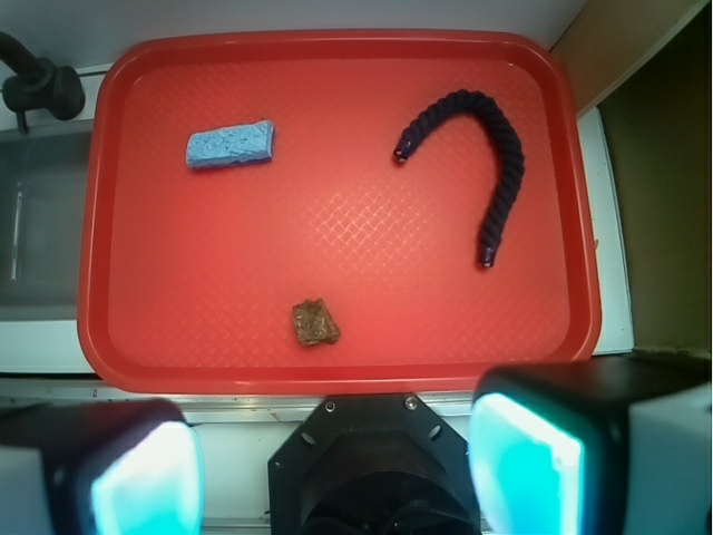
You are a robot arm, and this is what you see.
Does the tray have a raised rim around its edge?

Yes, the tray has a raised rim all the way around.

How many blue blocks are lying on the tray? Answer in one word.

One

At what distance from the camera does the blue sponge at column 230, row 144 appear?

Looks like 0.30 meters.

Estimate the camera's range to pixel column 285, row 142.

About 0.31 meters from the camera.

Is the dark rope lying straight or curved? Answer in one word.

Curved

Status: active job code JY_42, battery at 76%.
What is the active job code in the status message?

The active job code is JY_42.

